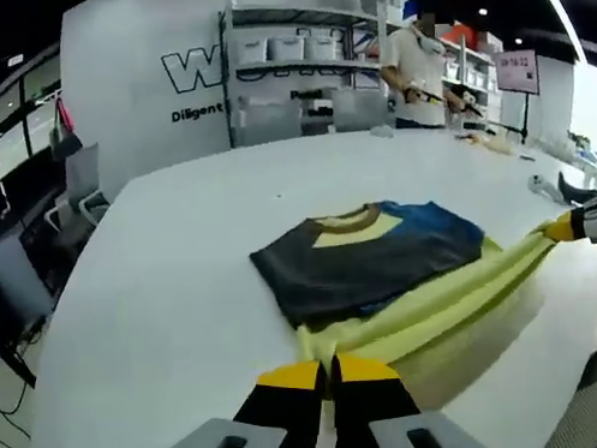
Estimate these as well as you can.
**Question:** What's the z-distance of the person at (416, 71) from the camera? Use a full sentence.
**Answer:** The picture puts the person at (416, 71) at a depth of 125.3 cm.

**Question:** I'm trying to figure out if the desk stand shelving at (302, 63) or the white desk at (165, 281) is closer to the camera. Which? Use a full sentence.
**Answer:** Of the desk stand shelving at (302, 63) and the white desk at (165, 281), the shallower in depth is the white desk.

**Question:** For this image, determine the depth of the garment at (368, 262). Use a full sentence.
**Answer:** In this image, the depth of the garment at (368, 262) is roughly 31.7 cm.

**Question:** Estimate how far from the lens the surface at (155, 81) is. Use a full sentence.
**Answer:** The surface at (155, 81) appears at a camera distance of 195.6 cm.

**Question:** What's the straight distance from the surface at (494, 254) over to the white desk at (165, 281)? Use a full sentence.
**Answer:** Going straight from the surface at (494, 254) to the white desk at (165, 281) covers 49.4 cm.

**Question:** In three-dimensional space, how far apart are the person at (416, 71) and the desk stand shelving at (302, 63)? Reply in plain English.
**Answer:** Straight-line distance, the person at (416, 71) to the desk stand shelving at (302, 63): 104.2 cm.

